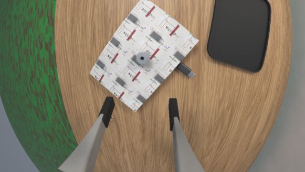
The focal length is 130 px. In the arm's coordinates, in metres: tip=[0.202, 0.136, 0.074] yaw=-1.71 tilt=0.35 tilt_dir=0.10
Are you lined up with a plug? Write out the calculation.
Plug: pixel (185, 70)
Spot straight below the gripper: (153, 77)
Gap right in the image ~ 0.067 m
Gap up in the image ~ 0.013 m
Image right, in the arm's axes = (cos(yaw), sin(yaw)) = (cos(-1.71), sin(-1.71)) = (-0.139, -0.990)
Image up, in the arm's axes = (-sin(yaw), cos(yaw)) = (0.990, -0.139)
Move = gap right * image right + gap up * image up = 0.067 * (-0.139, -0.990) + 0.013 * (0.990, -0.139) = (0.004, -0.068) m
New position = tip + move = (0.202, 0.136) + (0.004, -0.068) = (0.206, 0.068) m
Length of the move = sqrt(0.004**2 + (-0.068)**2) = 0.068 m
Lined up (within 0.02 m)? 0.068 >= 0.02, so no
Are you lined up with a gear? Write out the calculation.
Gear: pixel (140, 58)
Spot straight below the gripper: (153, 77)
Gap right in the image ~ -0.020 m
Gap up in the image ~ 0.040 m
Image right, in the arm's axes = (cos(yaw), sin(yaw)) = (cos(-1.71), sin(-1.71)) = (-0.139, -0.990)
Image up, in the arm's axes = (-sin(yaw), cos(yaw)) = (0.990, -0.139)
Move = gap right * image right + gap up * image up = -0.020 * (-0.139, -0.990) + 0.040 * (0.990, -0.139) = (0.042, 0.014) m
New position = tip + move = (0.202, 0.136) + (0.042, 0.014) = (0.244, 0.150) m
Length of the move = sqrt(0.042**2 + 0.014**2) = 0.044 m
Lined up (within 0.02 m)? 0.044 >= 0.02, so no
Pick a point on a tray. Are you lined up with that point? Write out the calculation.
Tray: pixel (240, 27)
Spot straight below the gripper: (153, 77)
Gap right in the image ~ 0.196 m
Gap up in the image ~ 0.118 m
Image right, in the arm's axes = (cos(yaw), sin(yaw)) = (cos(-1.71), sin(-1.71)) = (-0.139, -0.990)
Image up, in the arm's axes = (-sin(yaw), cos(yaw)) = (0.990, -0.139)
Move = gap right * image right + gap up * image up = 0.196 * (-0.139, -0.990) + 0.118 * (0.990, -0.139) = (0.090, -0.210) m
New position = tip + move = (0.202, 0.136) + (0.090, -0.210) = (0.292, -0.074) m
Length of the move = sqrt(0.090**2 + (-0.210)**2) = 0.228 m
Lined up (within 0.02 m)? 0.228 >= 0.02, so no
